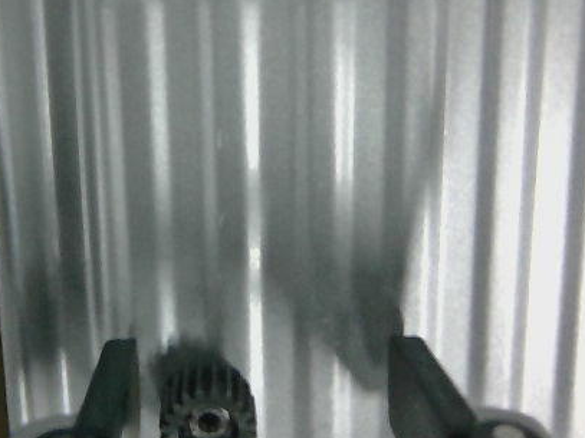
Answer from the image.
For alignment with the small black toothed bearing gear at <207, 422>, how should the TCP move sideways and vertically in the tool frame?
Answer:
Left: 1.3 centimetres, down: 0.7 centimetres
